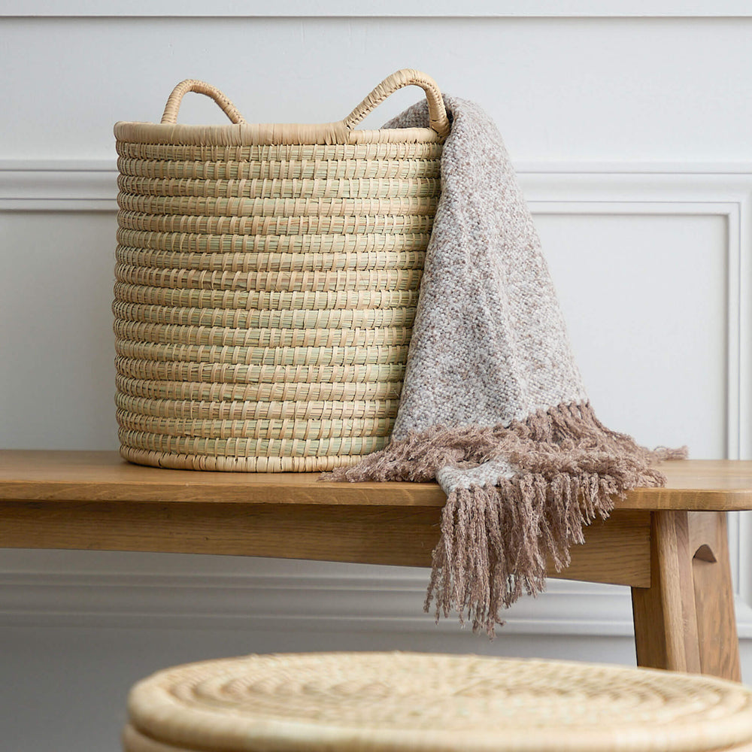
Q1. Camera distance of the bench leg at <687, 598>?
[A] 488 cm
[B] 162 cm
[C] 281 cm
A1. [B]

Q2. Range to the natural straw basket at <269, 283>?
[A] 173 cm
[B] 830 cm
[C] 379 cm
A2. [A]

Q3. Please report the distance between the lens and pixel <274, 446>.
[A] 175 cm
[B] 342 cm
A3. [A]

